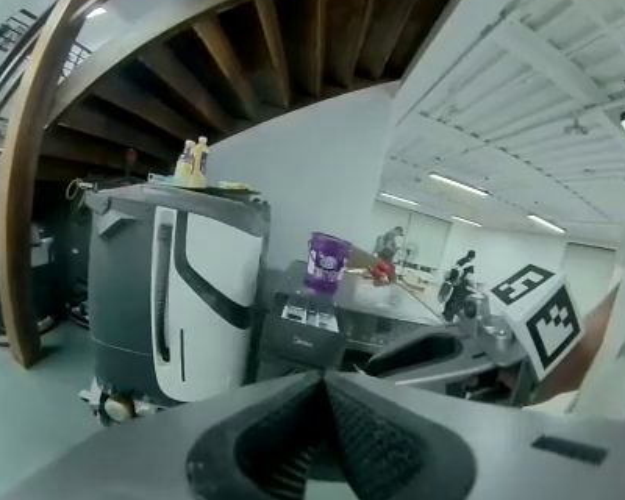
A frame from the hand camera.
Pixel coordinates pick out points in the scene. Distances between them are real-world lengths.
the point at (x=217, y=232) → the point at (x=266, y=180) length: 1.36 meters
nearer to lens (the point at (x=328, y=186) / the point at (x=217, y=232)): the point at (x=217, y=232)
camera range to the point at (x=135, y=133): 1.34 meters
